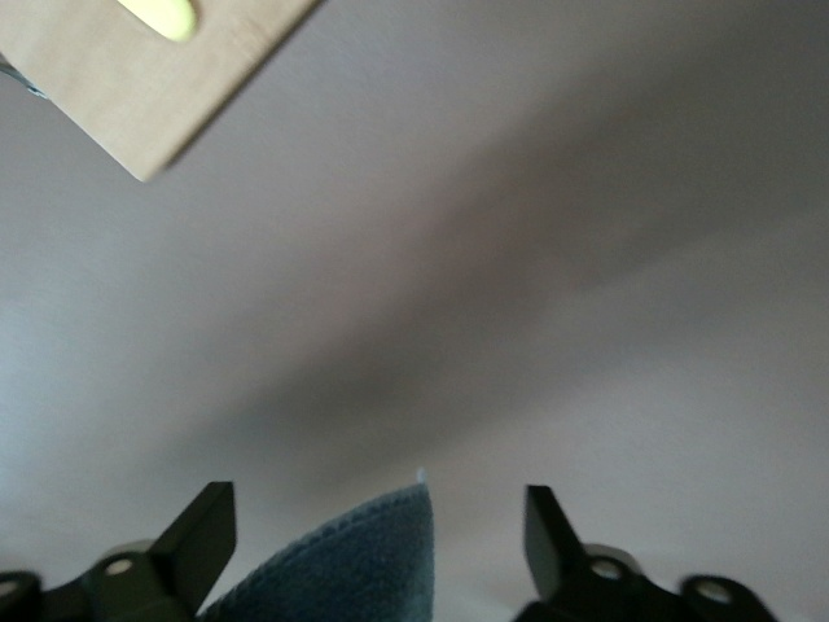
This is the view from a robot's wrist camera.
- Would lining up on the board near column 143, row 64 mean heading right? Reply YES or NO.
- NO
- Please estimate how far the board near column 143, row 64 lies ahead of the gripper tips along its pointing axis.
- 0.096 m
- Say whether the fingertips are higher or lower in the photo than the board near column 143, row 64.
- lower
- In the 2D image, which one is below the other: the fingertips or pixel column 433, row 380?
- the fingertips
